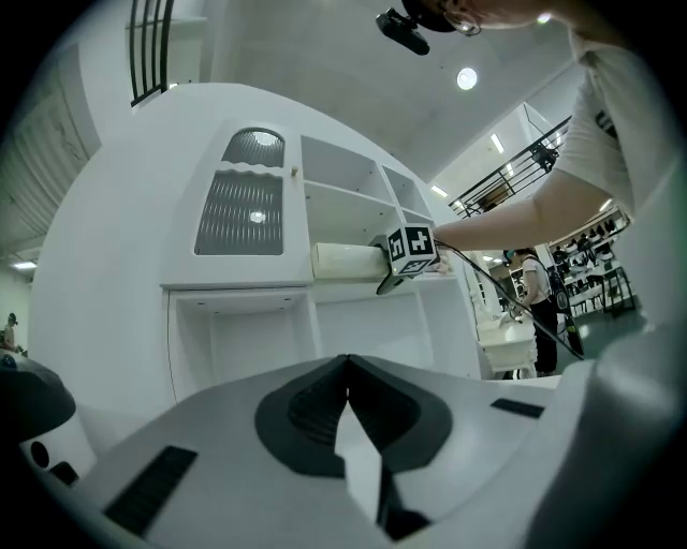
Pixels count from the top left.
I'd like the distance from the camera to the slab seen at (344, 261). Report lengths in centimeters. Roughly 34.3 centimeters.
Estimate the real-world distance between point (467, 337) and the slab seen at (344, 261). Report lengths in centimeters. Roughly 71.6 centimeters.
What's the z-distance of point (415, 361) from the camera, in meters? Roughly 0.709 meters.
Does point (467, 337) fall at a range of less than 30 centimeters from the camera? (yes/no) No.
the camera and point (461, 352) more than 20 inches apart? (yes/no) Yes.
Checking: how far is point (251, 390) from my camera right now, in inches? Roughly 2.4 inches.
